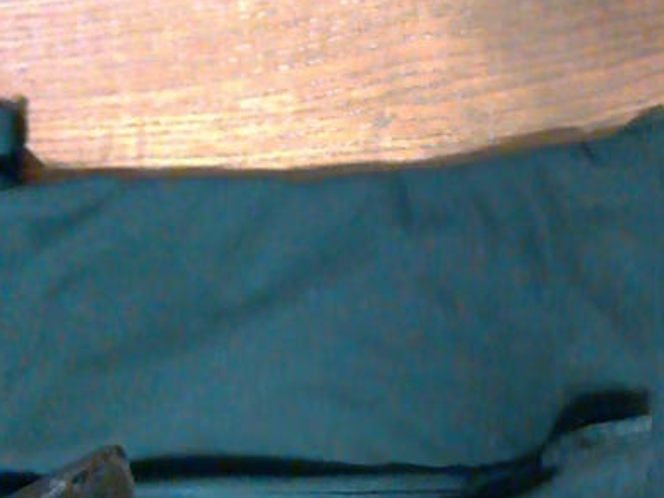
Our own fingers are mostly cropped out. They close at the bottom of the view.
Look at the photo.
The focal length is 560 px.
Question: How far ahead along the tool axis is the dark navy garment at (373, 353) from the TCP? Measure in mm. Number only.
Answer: 191

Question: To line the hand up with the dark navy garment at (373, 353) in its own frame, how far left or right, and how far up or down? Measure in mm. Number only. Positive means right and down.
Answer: (-16, 90)

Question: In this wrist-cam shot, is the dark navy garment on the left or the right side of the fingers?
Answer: left

